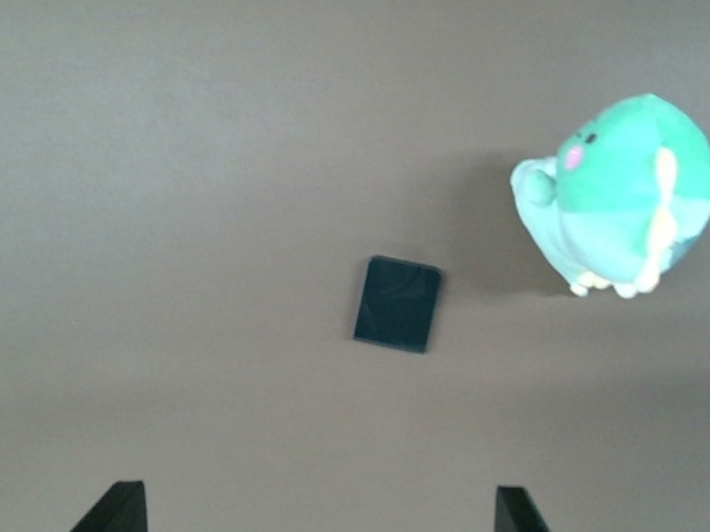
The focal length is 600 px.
distance camera point x=434, y=348
[inches]
~22.9 inches.
Check whether the distance from the camera to point x=103, y=368 is below 50 inches.
Yes.
Distance between point x=434, y=348 and point x=103, y=368 please
[inches]
~13.3 inches.
how far is it point x=126, y=408 to point x=197, y=80
[inches]
~13.3 inches.
So how far away from us is point x=2, y=220 in this picture? [inches]
~23.6 inches.
How far is point x=57, y=163 from where the picture was taken? [inches]
~23.2 inches.
Estimate the distance from the camera to point x=197, y=80. [inches]
~22.5 inches.
What distance separates point x=126, y=408 from the camera? [inches]
~24.1 inches.
